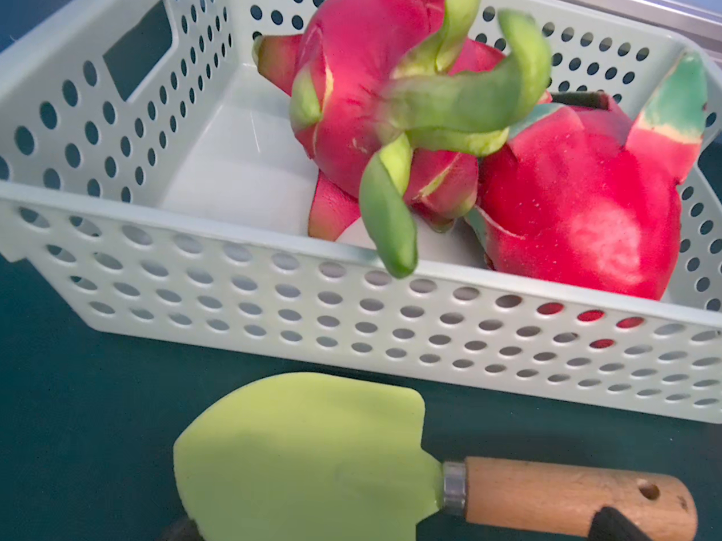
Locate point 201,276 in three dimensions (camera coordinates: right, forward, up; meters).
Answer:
(-0.052, 0.131, -0.002)

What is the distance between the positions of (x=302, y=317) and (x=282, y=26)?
0.753 feet

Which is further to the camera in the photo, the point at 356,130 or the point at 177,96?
the point at 177,96

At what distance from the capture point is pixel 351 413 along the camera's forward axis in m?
0.155

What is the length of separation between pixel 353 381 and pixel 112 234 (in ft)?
0.320

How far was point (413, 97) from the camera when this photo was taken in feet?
0.410

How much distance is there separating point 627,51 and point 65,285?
351 mm

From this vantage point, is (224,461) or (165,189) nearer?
(224,461)

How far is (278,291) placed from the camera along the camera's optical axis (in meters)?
0.131

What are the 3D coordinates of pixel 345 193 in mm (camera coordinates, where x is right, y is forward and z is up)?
(-7, 195, 35)

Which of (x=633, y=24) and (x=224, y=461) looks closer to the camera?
(x=224, y=461)

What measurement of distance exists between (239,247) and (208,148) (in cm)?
15.3

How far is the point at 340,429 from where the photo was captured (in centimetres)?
15.2

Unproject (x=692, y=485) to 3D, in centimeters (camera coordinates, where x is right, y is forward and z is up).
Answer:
(15.2, 15.7, -9.2)

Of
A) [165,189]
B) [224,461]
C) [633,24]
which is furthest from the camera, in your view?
[633,24]

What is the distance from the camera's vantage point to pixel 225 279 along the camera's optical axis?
129 mm

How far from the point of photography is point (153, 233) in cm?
11.6

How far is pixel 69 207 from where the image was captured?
0.111 metres

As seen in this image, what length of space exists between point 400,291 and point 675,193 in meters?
0.128

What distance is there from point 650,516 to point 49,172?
0.248 m

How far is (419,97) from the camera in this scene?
122 mm

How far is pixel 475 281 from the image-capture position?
11.2 cm

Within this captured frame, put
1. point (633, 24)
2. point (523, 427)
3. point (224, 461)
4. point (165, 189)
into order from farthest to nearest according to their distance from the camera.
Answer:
point (633, 24), point (165, 189), point (523, 427), point (224, 461)
